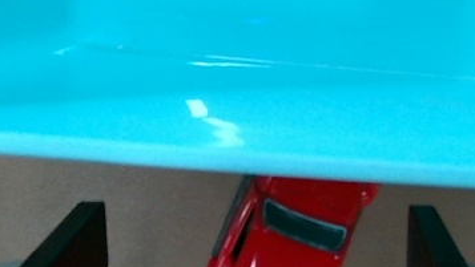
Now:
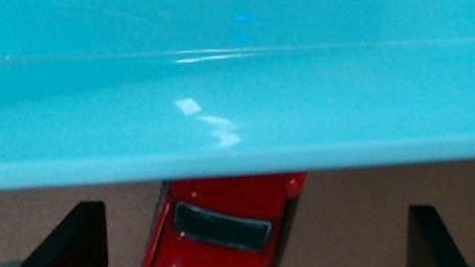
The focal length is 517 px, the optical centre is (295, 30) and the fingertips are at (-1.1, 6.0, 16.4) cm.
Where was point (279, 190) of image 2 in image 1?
[356, 200]
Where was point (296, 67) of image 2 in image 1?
[372, 88]
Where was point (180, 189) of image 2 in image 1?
[267, 186]
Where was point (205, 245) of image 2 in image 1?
[287, 240]
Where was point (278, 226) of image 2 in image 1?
[349, 233]
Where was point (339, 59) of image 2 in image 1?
[413, 86]
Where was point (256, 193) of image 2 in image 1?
[335, 199]
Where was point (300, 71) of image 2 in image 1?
[374, 92]
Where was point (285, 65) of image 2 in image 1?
[364, 86]
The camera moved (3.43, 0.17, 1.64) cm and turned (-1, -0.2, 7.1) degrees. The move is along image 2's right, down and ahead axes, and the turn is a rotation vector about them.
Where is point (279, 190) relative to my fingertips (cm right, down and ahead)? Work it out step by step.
In image 1: (356, 200)
Lens distortion: small
With the camera's turn undone = (356, 200) rotated by (1, 0.2, -7.1) degrees = (377, 181)
Shift in x = 377 - 279 = 98 px
Pixels from centre = 377 - 295 = 82 px
Depth = (focal length × move right - pixels from centre × move ahead) / shift = (517 × 3.43 - 82 × 1.64) / 98 = (1773.31 - 134.48) / 98 = 1638.83 / 98 = 16.7 cm
Right of the camera = (x - centre x) × depth / focal length = (279 - 295) × 16.7 / 517 = -0.5 cm
Down from the camera = (y - centre y) × depth / focal length = (190 - 30) × 16.7 / 517 = 5.2 cm
Offset = (right, down, depth) - fingertips = (-0.5, 5.2, 16.7) - (-1.1, 6.0, 16.4) = (0.6, -0.8, 0.3) cm
Would closing now pinch that exact spot? yes
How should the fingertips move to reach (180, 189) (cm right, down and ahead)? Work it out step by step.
In image 1: (267, 186)
Lens distortion: small
With the camera's turn undone = (267, 186) rotated by (1, 0.2, -7.1) degrees = (288, 178)
Shift in x = 288 - 180 = 108 px
Pixels from centre = 288 - 295 = -7 px
Depth = (focal length × move right - pixels from centre × move ahead) / shift = (517 × 3.43 - (-7) × 1.64) / 108 = (1773.31 - (-11.48)) / 108 = 1784.79 / 108 = 16.5 cm
Right of the camera = (x - centre x) × depth / focal length = (180 - 295) × 16.5 / 517 = -3.7 cm
Down from the camera = (y - centre y) × depth / focal length = (189 - 30) × 16.5 / 517 = 5.1 cm
Offset = (right, down, depth) - fingertips = (-3.7, 5.1, 16.5) - (-1.1, 6.0, 16.4) = (-2.6, -0.9, 0.1) cm
Would closing now pinch that exact spot? maybe
